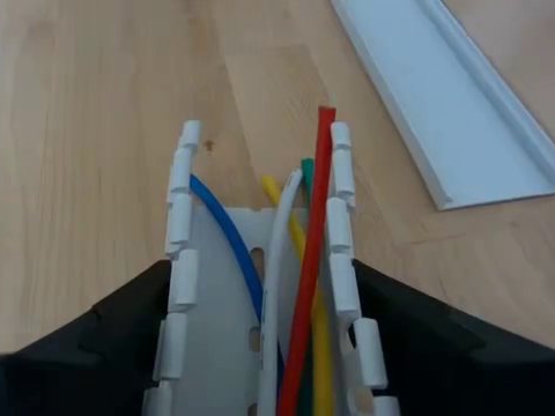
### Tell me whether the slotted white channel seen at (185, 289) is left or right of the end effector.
Left

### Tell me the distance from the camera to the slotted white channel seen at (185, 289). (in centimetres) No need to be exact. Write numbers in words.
Nine centimetres

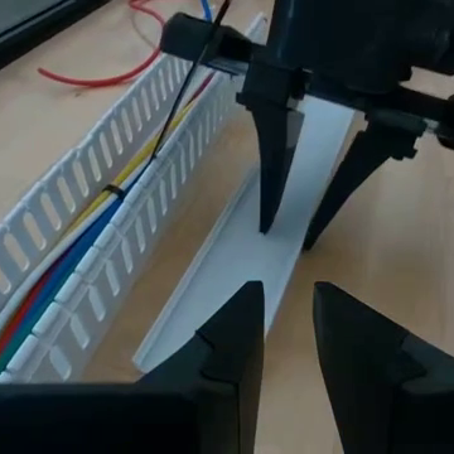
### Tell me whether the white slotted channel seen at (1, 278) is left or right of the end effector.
Left

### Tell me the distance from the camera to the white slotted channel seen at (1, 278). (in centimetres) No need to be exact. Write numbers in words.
Eighteen centimetres

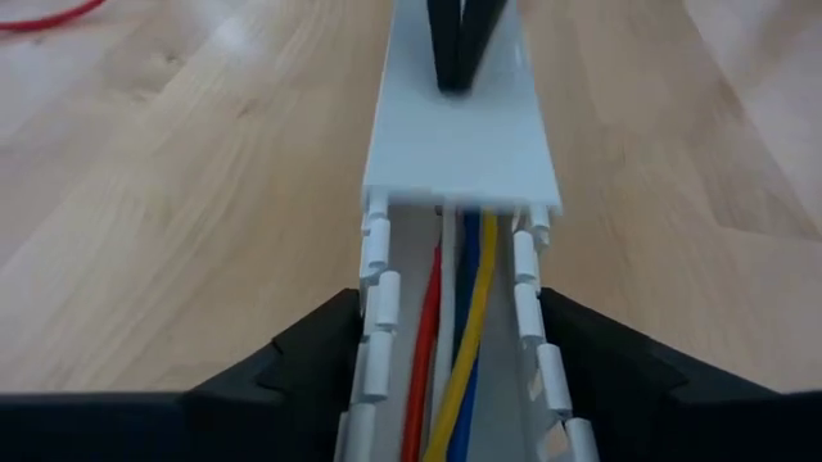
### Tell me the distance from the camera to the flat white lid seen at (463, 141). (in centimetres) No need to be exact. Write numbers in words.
Twelve centimetres

